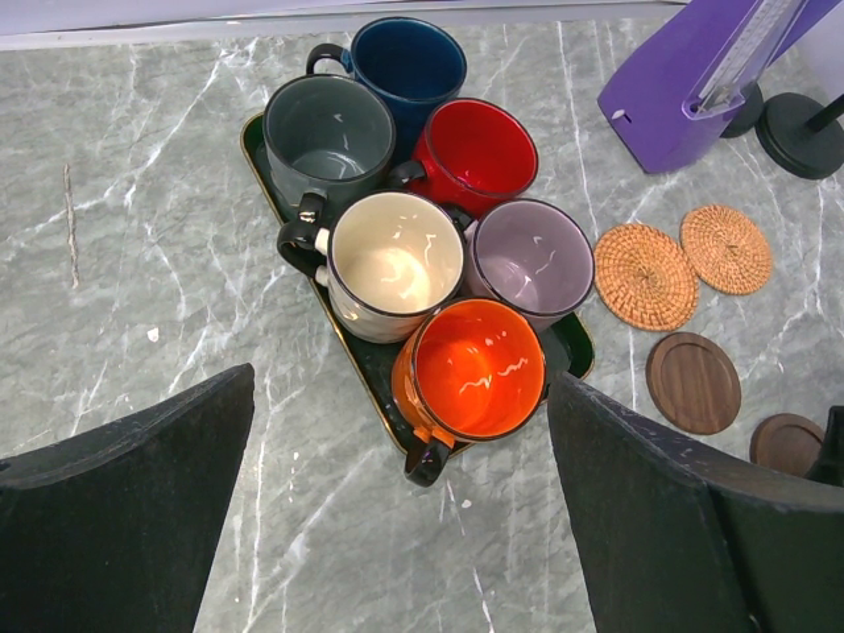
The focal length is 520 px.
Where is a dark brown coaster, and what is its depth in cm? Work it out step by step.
Pixel: (693, 379)
Edges: (669, 335), (717, 432)
Apparent span = √((717 − 669)² + (432 − 335)²) = 108 px
True span ≈ 8.9 cm
Depth = focal length × true span ÷ apparent span = 520 × 8.9 ÷ 108 = 42.9 cm
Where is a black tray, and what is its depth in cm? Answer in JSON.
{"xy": [567, 342], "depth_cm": 43.0}
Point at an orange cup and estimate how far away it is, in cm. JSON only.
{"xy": [470, 369], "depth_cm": 39.3}
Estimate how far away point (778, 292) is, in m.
0.50
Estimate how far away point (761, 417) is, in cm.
45.2
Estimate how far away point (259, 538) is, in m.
0.34
